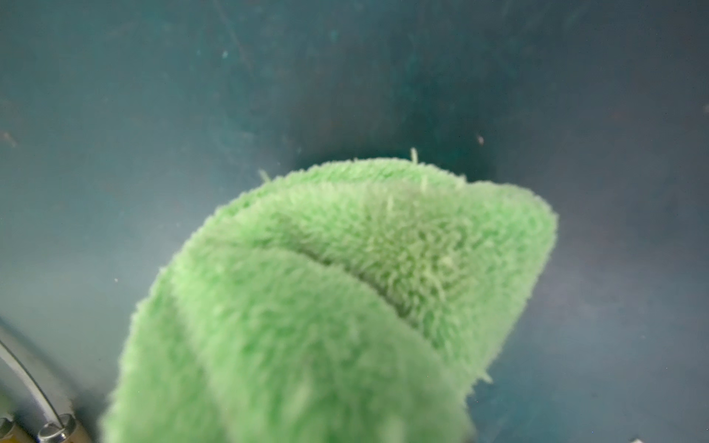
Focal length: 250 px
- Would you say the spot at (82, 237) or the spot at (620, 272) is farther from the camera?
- The spot at (82, 237) sits farther back.
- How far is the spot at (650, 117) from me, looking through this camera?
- About 61 mm from the camera.
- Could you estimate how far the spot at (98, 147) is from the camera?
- Maybe 89 mm.
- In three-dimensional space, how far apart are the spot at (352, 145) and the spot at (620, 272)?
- My estimate is 91 mm.
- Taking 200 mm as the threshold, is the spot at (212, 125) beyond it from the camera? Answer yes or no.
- No.
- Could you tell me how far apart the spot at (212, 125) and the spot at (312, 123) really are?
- Around 33 mm, point to point.
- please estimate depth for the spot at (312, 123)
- Its depth is about 74 mm.
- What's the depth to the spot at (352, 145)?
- 75 mm.
